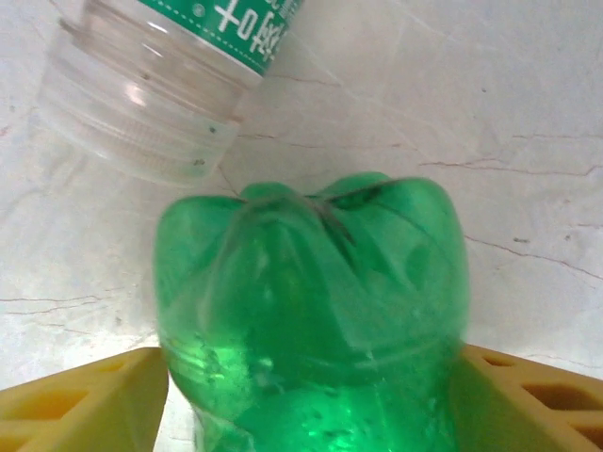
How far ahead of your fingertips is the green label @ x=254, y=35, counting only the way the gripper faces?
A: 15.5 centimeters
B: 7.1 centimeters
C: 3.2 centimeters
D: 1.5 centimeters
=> D
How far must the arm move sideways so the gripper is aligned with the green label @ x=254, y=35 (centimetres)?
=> 1.0 centimeters left
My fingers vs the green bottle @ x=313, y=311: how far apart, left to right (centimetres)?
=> 0.2 centimeters right
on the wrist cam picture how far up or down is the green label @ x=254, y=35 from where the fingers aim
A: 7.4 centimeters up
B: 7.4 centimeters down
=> A
